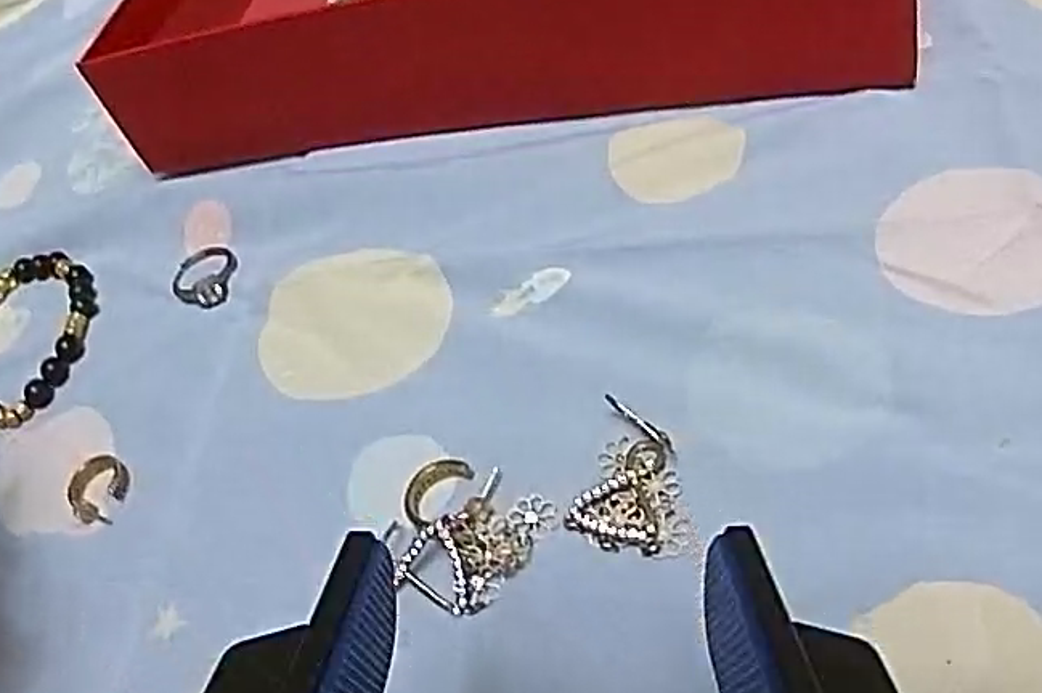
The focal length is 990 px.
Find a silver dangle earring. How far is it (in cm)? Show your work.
Pixel: (634, 510)
Edges: (617, 551), (662, 430)
Apparent size = sqrt((662 - 617)**2 + (551 - 430)**2) = 129 px
True size ~ 2.6 cm
Depth = focal length * true size / apparent size = 990 * 2.6 / 129 = 20.0 cm
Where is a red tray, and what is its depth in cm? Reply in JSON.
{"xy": [527, 10], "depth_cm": 24.0}
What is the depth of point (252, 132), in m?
0.28
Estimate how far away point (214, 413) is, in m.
0.23
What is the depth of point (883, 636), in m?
0.16
